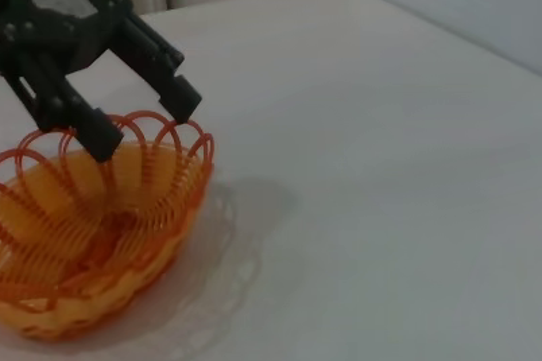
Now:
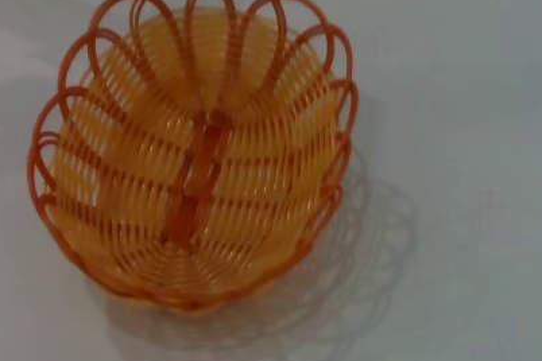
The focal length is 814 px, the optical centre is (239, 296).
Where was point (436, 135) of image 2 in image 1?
[414, 194]
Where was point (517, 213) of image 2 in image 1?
[488, 264]
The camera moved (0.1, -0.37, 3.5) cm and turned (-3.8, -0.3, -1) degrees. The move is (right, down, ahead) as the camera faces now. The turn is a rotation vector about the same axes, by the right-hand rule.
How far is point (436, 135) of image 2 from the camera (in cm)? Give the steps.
Same point in image 1: (414, 194)
Lens distortion: small
With the camera's turn undone = (414, 194) rotated by (3.8, 0.3, 1) degrees = (423, 142)
Parallax in x = 423 - 436 = -13 px
Pixels from centre = 423 - 239 = 184 px
Depth = (focal length × move right - pixels from centre × move ahead) / parallax = (814 × 0.1 - 184 × 3.5) / (-13) = (81.4 - 644) / (-13) = -562.6 / (-13) = 43.3 cm
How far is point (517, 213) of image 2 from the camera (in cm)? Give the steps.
Same point in image 1: (488, 264)
Lens distortion: small
With the camera's turn undone = (488, 264) rotated by (3.8, 0.3, 1) degrees = (495, 214)
Parallax in x = 495 - 517 = -22 px
Pixels from centre = 495 - 239 = 256 px
Depth = (focal length × move right - pixels from centre × move ahead) / parallax = (814 × 0.1 - 256 × 3.5) / (-22) = (81.4 - 896) / (-22) = -814.6 / (-22) = 37.0 cm
